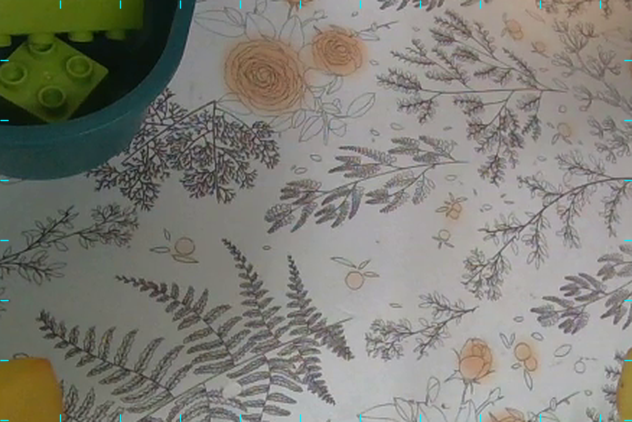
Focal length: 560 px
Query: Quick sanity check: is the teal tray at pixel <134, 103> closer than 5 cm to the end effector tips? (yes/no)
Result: no
